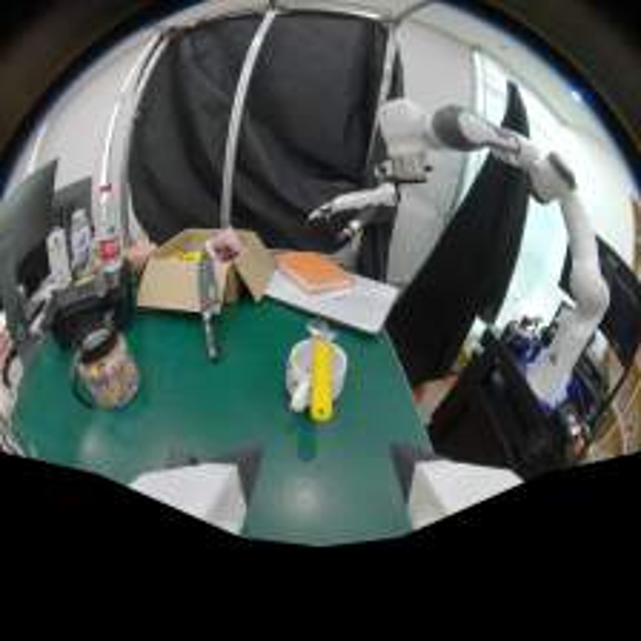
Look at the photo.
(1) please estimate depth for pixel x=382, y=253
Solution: 84.9 cm.
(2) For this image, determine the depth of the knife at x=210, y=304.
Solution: 47.7 cm.
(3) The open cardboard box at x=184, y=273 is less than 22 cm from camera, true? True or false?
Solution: False.
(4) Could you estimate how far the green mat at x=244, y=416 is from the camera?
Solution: 36.5 cm.
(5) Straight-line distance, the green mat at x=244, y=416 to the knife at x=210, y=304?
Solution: 24.1 cm.
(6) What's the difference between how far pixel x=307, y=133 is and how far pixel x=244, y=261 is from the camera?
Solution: 10.4 cm.
